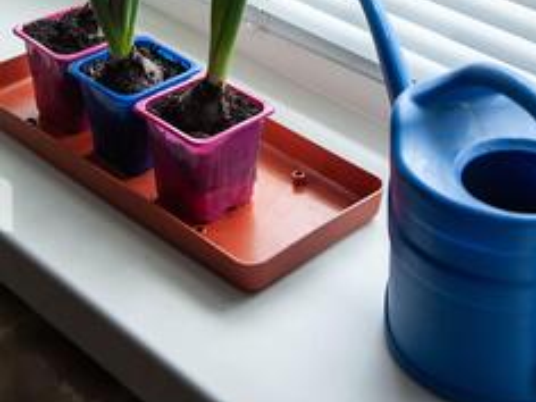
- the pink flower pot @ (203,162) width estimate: 0.1 metres
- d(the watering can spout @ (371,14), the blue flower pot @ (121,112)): 0.2 metres
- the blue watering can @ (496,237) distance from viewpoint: 1.1 metres
